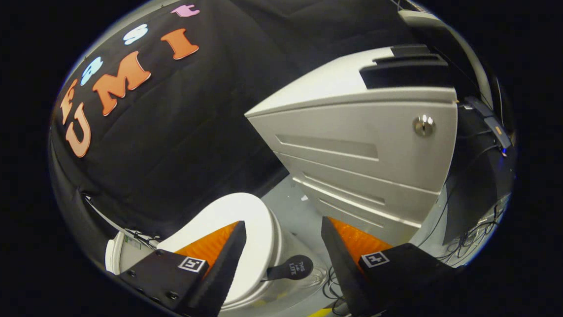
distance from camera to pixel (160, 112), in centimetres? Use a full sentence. The camera is separated from pixel (160, 112) by 66.7 cm.
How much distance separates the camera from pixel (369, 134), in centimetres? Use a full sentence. The distance from the camera to pixel (369, 134) is 16.3 cm.
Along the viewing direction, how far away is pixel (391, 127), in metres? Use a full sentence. Along the camera's viewing axis, pixel (391, 127) is 0.132 m out.
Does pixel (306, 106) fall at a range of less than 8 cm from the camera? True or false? False.
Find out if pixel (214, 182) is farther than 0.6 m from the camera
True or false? True.
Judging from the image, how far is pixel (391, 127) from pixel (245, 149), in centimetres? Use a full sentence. A string stretched from pixel (391, 127) to pixel (245, 149) would measure 98.9 cm.
